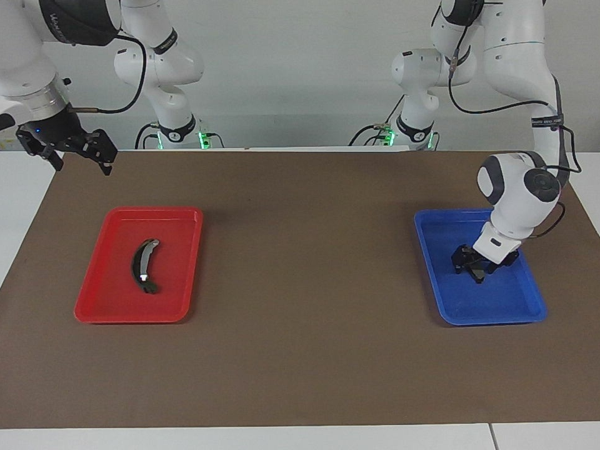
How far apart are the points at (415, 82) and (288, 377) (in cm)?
89.7
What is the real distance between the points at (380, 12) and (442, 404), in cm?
140.7
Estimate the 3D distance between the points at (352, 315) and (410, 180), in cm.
48.3
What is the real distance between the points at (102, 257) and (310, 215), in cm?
56.1
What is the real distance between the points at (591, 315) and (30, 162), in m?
1.618
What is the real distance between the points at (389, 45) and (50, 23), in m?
1.406
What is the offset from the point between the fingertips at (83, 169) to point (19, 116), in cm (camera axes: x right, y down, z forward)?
1.3, -4.7, -18.6
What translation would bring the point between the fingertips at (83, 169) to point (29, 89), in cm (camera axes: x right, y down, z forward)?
4.3, -7.7, -20.8
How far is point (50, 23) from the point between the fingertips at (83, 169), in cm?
27.8
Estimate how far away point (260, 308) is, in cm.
93.0
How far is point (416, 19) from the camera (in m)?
1.534
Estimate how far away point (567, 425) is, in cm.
79.6
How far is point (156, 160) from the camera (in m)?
1.212
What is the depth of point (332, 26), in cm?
155.1
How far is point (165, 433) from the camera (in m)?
0.772
